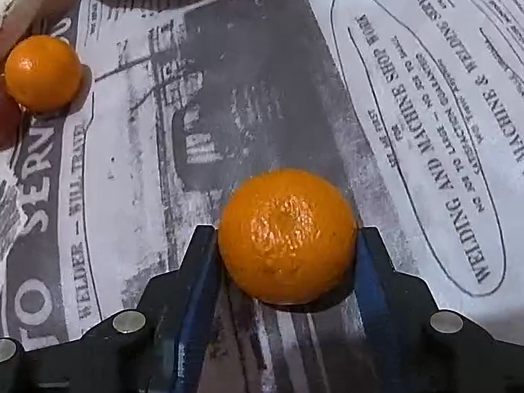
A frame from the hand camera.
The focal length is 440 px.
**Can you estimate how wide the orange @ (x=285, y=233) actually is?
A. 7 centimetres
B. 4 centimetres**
B

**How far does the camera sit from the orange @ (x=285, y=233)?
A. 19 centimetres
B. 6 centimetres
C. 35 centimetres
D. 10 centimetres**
D

